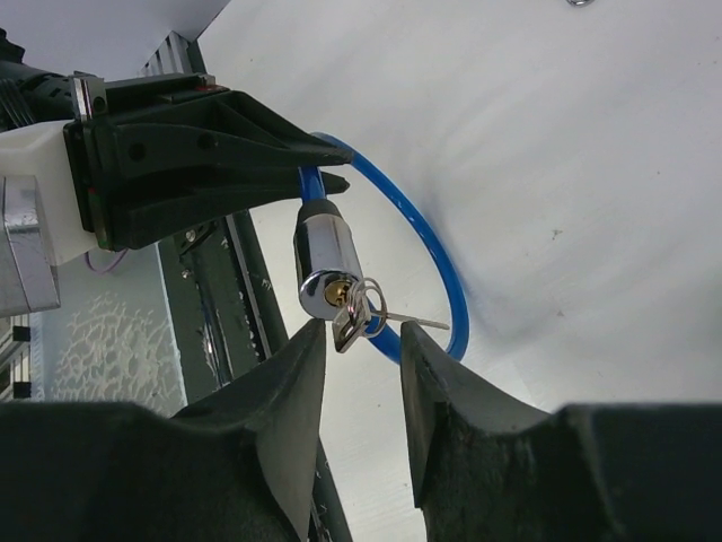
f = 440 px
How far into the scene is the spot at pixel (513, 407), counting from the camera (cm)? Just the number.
7.7

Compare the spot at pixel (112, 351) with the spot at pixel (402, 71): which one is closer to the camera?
spot at pixel (402, 71)

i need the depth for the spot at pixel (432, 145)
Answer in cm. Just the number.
40.2

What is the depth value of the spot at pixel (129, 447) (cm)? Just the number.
3.3

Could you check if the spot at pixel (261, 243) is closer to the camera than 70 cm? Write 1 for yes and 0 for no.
1

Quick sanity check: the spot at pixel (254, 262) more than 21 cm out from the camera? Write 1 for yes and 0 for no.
1

